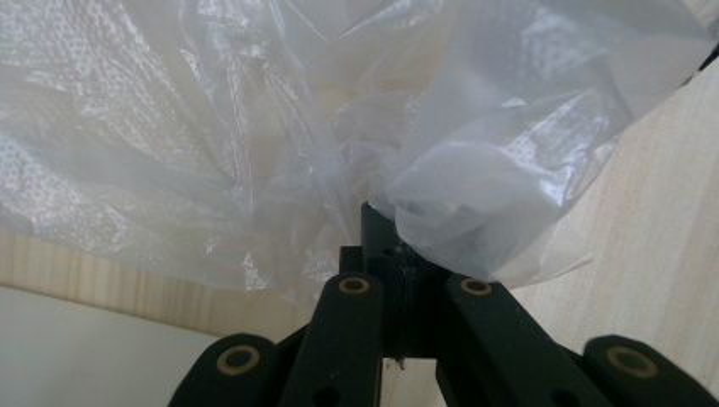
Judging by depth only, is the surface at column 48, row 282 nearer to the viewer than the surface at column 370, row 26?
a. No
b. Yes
a
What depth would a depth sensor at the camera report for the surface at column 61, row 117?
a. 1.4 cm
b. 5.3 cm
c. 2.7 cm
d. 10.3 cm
d
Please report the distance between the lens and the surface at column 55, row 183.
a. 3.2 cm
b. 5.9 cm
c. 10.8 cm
c
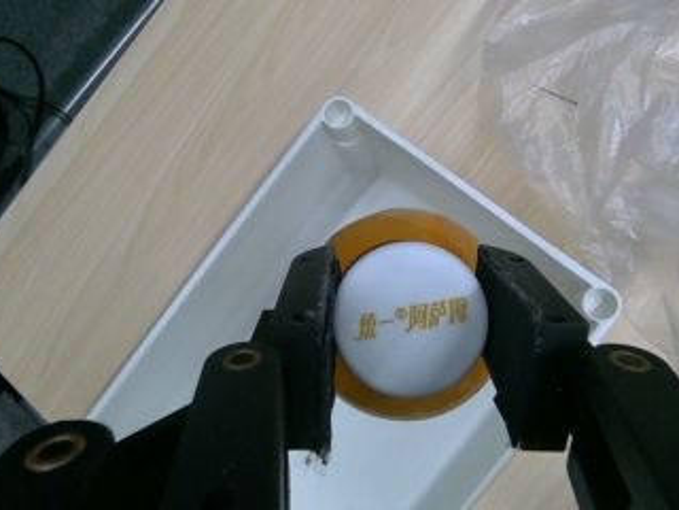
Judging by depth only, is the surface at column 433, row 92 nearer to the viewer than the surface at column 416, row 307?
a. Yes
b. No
b
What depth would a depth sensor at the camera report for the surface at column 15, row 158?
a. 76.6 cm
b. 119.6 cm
b
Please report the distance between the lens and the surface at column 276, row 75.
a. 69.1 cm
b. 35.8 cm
b
